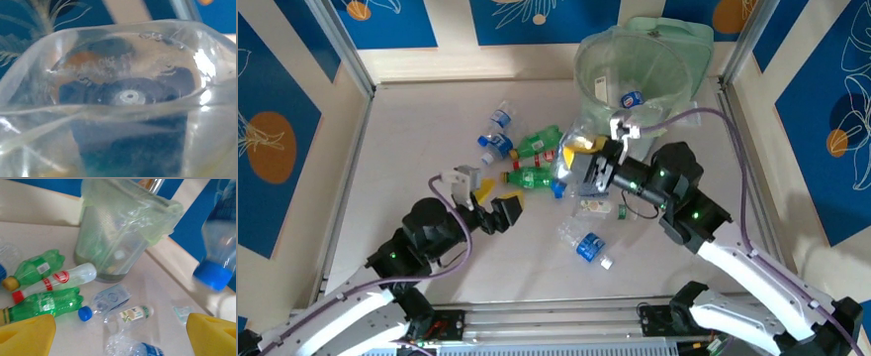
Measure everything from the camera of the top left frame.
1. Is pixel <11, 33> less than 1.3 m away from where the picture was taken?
yes
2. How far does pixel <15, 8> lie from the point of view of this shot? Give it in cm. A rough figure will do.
Around 66 cm.
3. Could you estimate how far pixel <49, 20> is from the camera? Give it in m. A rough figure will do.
Roughly 0.70 m from the viewpoint.
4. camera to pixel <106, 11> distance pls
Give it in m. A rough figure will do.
Roughly 0.76 m from the viewpoint.
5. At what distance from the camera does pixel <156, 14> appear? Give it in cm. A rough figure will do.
83 cm, roughly.
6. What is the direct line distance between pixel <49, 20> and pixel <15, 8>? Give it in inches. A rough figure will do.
About 3 in, straight-line.
